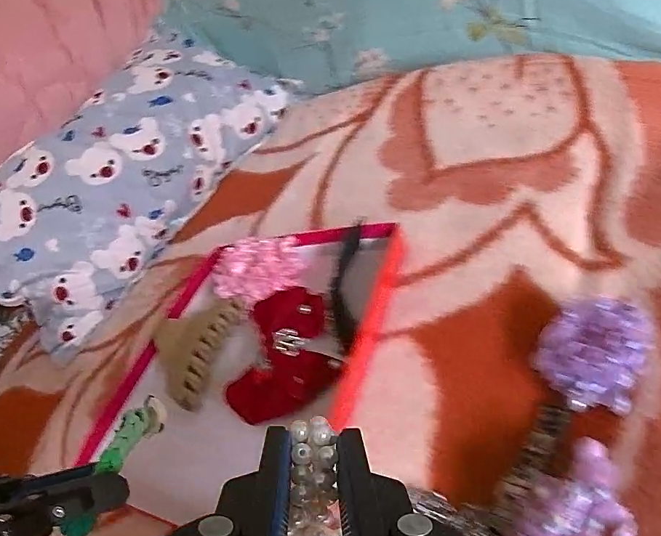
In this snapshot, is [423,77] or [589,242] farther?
[423,77]

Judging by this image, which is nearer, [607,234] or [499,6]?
[607,234]

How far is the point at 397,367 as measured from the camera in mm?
302

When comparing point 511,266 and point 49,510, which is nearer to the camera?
point 49,510

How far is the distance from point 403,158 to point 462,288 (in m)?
0.211

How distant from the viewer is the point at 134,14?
66.6cm

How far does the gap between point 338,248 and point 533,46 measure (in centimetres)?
34.5

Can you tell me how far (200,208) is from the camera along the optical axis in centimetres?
64.5

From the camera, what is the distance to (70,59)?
57.7 centimetres

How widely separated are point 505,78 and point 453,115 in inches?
3.11

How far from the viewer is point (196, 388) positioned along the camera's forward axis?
1.091 feet

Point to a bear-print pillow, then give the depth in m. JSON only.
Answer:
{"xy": [126, 175], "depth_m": 0.539}

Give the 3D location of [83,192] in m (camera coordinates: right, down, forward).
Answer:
(-0.313, -0.106, 0.510)

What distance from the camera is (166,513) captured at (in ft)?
0.856

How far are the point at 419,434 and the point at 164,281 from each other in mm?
388

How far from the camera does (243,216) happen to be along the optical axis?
22.51 inches

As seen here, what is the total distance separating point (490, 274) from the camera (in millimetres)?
336

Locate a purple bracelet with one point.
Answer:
(590,516)

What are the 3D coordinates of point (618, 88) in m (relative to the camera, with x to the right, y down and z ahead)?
(0.292, -0.193, 0.363)

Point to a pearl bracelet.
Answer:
(315, 502)
